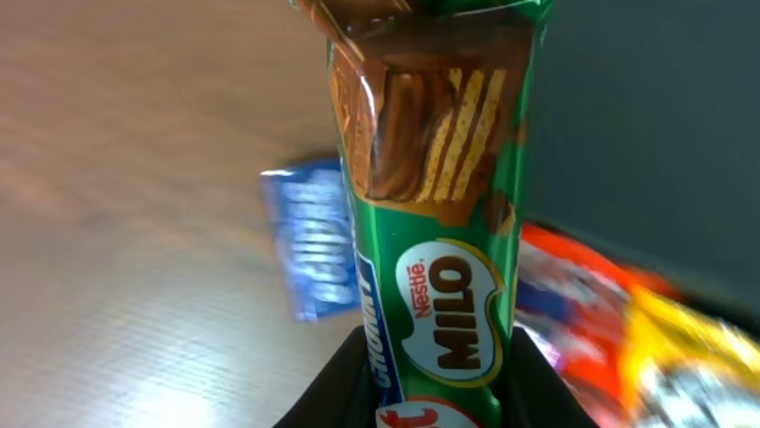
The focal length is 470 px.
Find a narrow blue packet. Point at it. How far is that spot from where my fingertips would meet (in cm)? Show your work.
Where the fingertips would meet: at (431, 352), depth: about 9.5 cm
Narrow blue packet: at (305, 188), depth: about 23.8 cm
Ahead = object depth - fingertip depth = 23.8 - 9.5 = 14.3 cm
Right of the fingertips: about -6.5 cm
Down from the fingertips: about -3.3 cm
Total distance = sqrt(ahead^2 + right^2 + down^2) = sqrt(14.3^2 + (-6.5)^2 + (-3.3)^2) = 16.1 cm
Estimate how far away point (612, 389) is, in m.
0.217
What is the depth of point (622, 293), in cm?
23.4
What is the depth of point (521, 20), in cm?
6.2
